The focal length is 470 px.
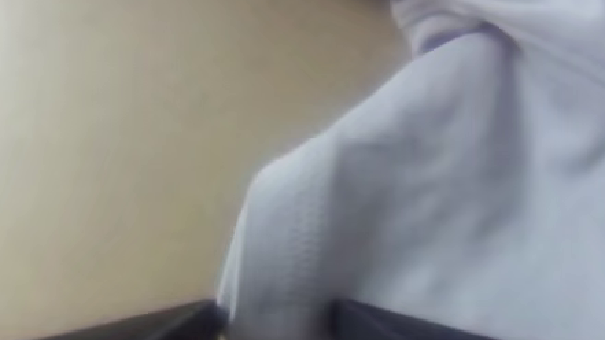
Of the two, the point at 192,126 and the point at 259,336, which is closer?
the point at 259,336

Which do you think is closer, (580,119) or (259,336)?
(259,336)

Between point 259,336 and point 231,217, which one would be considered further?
point 231,217

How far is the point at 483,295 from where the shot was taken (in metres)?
0.119

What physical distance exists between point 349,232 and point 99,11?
0.114 meters

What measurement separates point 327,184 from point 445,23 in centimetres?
6.8

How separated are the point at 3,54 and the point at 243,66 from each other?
0.297 ft

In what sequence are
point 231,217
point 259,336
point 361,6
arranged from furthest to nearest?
point 361,6, point 231,217, point 259,336

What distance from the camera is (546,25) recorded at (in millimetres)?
133

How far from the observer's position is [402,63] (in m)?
0.144

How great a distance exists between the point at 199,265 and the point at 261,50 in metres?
0.068

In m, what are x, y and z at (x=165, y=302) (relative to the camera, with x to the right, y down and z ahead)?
(-0.038, 0.036, 0.122)

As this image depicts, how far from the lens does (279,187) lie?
116 millimetres

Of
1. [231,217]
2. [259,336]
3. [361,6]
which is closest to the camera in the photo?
[259,336]

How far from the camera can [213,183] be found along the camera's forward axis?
13.2cm

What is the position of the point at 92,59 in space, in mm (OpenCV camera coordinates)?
(-69, -37, 142)

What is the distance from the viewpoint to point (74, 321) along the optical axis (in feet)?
0.392

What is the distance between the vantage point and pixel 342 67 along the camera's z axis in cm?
14.3

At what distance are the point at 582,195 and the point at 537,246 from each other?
23mm

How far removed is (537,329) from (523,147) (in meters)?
0.053

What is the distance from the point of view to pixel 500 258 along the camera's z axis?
12.2 cm

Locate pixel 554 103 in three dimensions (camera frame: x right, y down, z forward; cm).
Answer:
(8.0, -2.2, 13.3)

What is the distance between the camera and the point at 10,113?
0.137 meters
